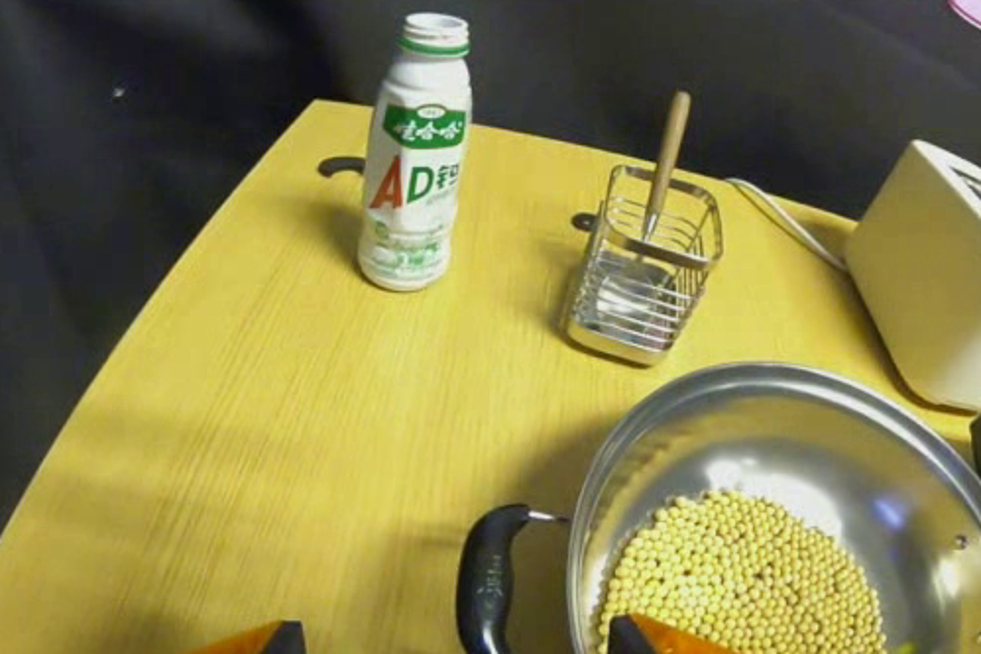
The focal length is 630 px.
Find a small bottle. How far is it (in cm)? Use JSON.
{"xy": [419, 112], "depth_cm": 31.9}
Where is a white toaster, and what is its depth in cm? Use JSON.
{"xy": [978, 295], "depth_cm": 36.0}
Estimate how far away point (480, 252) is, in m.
0.460
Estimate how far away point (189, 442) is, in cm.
29.6
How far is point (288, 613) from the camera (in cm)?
24.4
